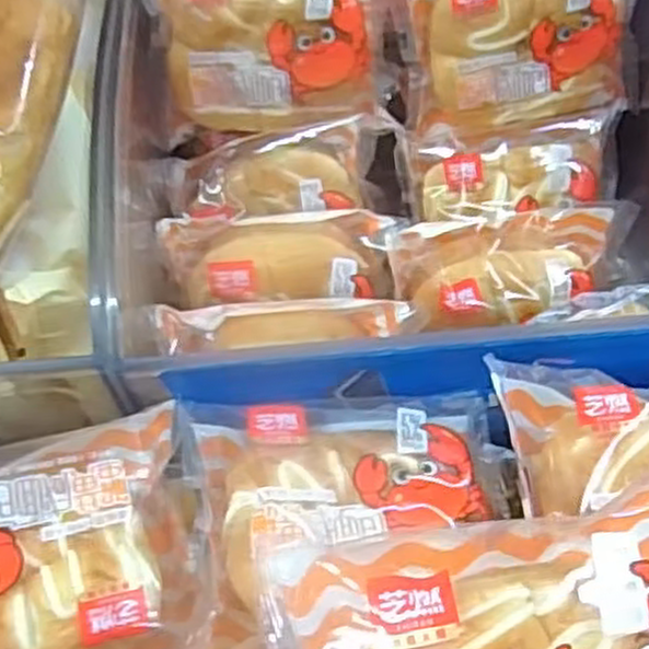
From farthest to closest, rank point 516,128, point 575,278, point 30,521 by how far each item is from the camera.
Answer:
point 516,128
point 575,278
point 30,521

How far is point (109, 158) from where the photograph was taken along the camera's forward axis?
1.308 ft

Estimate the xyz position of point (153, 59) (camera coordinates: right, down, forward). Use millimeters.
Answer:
(-91, -143, 484)

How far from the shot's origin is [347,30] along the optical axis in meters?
0.456

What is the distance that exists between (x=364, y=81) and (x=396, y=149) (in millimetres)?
43

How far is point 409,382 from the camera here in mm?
406

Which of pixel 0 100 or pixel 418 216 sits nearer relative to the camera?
pixel 0 100

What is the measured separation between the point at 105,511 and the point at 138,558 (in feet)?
0.074

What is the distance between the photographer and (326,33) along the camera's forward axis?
45.7 cm

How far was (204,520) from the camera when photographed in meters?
0.349

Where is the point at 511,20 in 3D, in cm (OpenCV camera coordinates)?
(10.0, -16.1, 45.7)

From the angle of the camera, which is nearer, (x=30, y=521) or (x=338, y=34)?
(x=30, y=521)

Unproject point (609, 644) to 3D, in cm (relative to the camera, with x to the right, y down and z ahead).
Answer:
(7.6, 8.5, 22.0)

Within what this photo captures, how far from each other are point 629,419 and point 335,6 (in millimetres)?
262

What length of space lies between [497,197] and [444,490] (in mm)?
216

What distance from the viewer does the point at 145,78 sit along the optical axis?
0.486 m

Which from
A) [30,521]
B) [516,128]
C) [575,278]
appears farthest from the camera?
[516,128]

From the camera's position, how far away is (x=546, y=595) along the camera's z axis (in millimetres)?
236

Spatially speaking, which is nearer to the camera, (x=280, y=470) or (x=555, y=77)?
(x=280, y=470)

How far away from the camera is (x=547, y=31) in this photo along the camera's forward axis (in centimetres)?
45.9

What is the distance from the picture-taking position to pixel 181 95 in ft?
1.578

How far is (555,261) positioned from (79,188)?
237 mm
